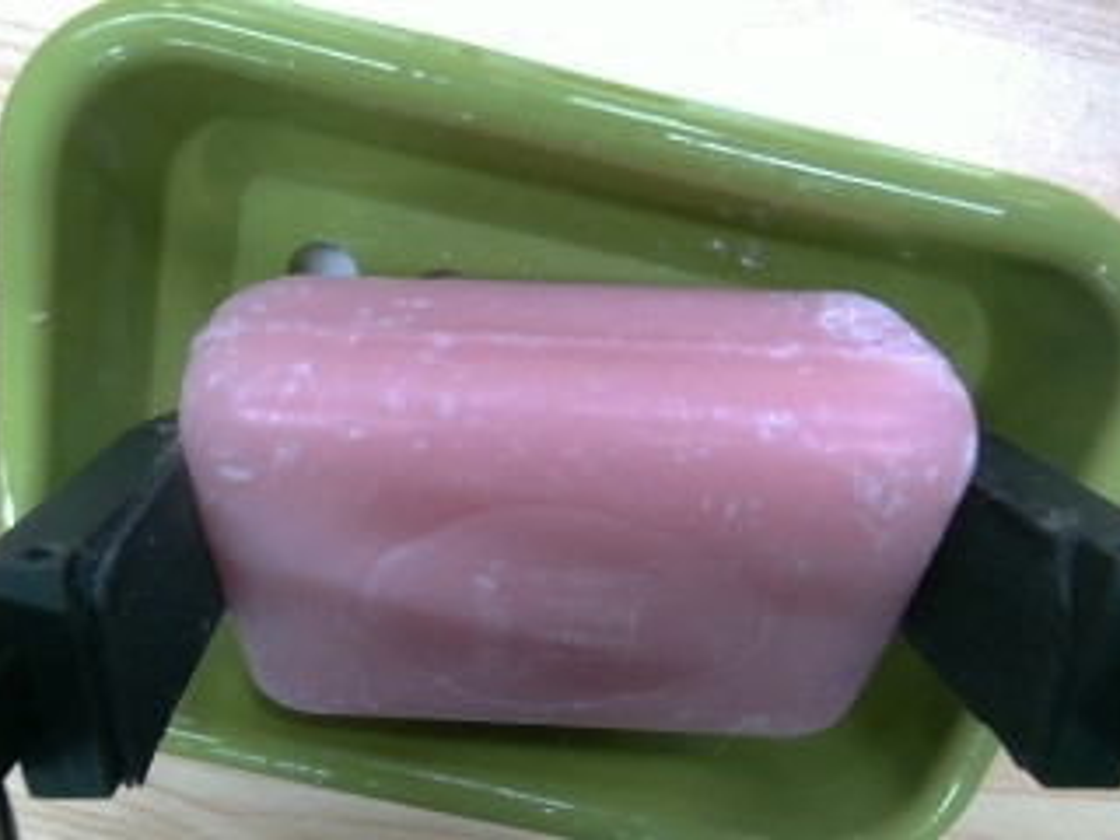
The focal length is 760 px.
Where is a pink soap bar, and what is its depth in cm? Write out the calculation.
Position in the image: (579, 498)
Edge pixels: (200, 490), (945, 520)
Size in the image = sqrt((945 - 200)^2 + (520 - 490)^2) = 746 px
True size: about 7.0 cm
Depth = focal length * true size / size in the image = 760 * 7.0 / 746 = 7.1 cm
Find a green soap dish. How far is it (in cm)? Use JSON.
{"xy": [229, 131], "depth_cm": 9.3}
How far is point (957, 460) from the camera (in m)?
0.067
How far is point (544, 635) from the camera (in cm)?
7.7
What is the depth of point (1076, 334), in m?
0.082
